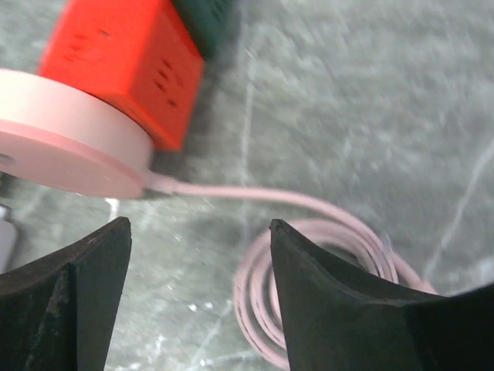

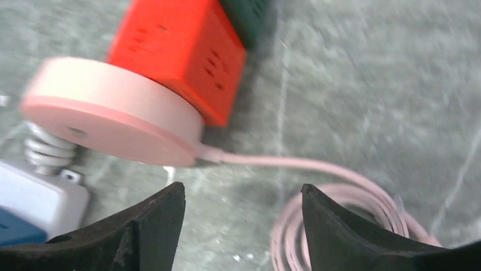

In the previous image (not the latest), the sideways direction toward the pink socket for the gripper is left.
